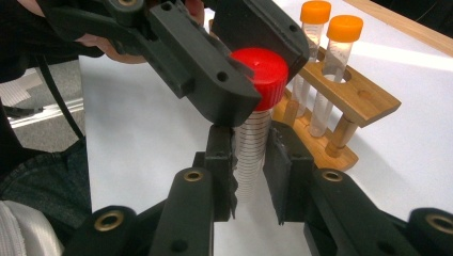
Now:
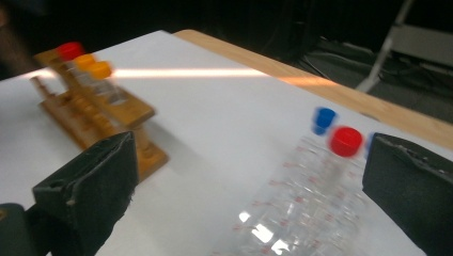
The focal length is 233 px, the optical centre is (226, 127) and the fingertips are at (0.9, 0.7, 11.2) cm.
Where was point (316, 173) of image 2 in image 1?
out of view
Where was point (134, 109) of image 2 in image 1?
[369, 96]
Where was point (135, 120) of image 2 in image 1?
[376, 114]
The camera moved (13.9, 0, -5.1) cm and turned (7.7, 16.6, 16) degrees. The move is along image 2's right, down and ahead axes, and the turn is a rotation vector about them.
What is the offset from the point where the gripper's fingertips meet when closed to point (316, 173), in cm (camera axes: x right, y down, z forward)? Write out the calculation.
Match in image 1: out of view, so can't triangulate
Estimated depth ≈ 20.0 cm
Right of the camera = (x - centre x) × depth / focal length = (316 - 226) × 20.0 / 233 = 7.7 cm
Down from the camera = (y - centre y) × depth / focal length = (173 - 127) × 20.0 / 233 = 3.9 cm
Offset = (right, down, depth) - fingertips = (7.7, 3.9, 20.0) - (0.9, 0.7, 11.2) = (6.8, 3.2, 8.8) cm
Is that point where the fingertips would close? no
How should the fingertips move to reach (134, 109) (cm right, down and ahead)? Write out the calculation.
Match in image 1: (369, 96)
Lens distortion: small
With the camera's turn undone = (369, 96) rotated by (-7.7, -16.6, -16) degrees = (280, 104)
Parallax in x = 280 - 134 = 146 px
Pixels from centre = 280 - 226 = 54 px
Depth = (focal length × move right - pixels from centre × move ahead) / parallax = (233 × 13.9 - 54 × (-5.1)) / 146 = (3238.7 - (-275.4)) / 146 = 3514.1 / 146 = 24.1 cm
Right of the camera = (x - centre x) × depth / focal length = (134 - 226) × 24.1 / 233 = -9.5 cm
Down from the camera = (y - centre y) × depth / focal length = (109 - 127) × 24.1 / 233 = -1.9 cm
Offset = (right, down, depth) - fingertips = (-9.5, -1.9, 24.1) - (0.9, 0.7, 11.2) = (-10.4, -2.6, 12.9) cm
Is that point where the fingertips would close? no
